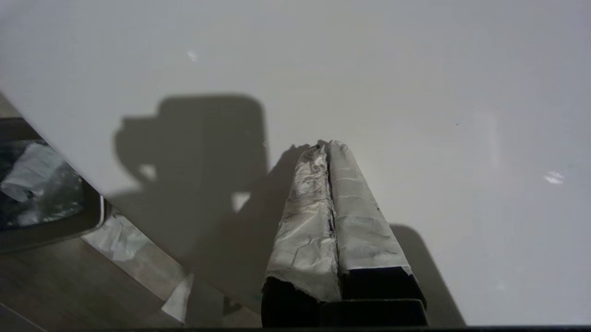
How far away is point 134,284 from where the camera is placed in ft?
2.413

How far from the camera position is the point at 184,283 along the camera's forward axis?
765 mm

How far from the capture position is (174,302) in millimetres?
751

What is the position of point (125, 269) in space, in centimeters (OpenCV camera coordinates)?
(-42.0, 24.6, 72.8)

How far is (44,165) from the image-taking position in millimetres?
514

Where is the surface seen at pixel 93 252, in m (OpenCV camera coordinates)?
(-0.471, 0.194, 0.684)

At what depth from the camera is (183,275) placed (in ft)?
2.562

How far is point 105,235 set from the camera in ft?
2.250

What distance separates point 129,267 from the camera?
0.729 metres

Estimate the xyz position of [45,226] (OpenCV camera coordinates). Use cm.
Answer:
(-35.8, 8.1, 42.2)

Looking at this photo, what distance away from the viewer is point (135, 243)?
2.364 feet

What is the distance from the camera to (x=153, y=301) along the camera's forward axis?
75.5 centimetres
